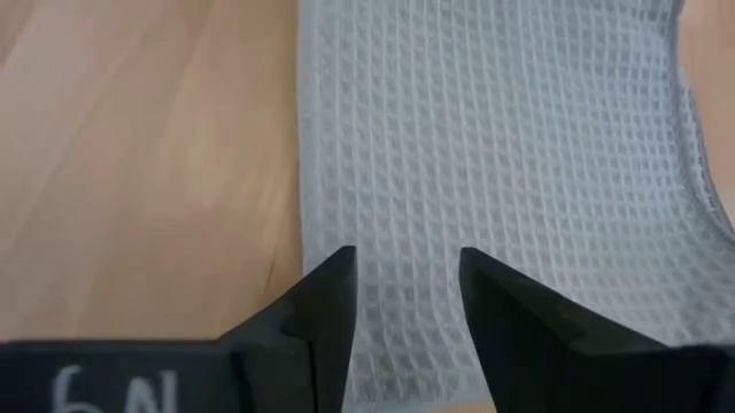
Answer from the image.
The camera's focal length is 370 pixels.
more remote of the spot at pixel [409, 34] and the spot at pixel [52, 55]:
the spot at pixel [409, 34]
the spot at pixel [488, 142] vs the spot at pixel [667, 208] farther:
the spot at pixel [667, 208]
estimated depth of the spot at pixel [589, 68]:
184mm
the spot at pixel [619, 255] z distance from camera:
170mm
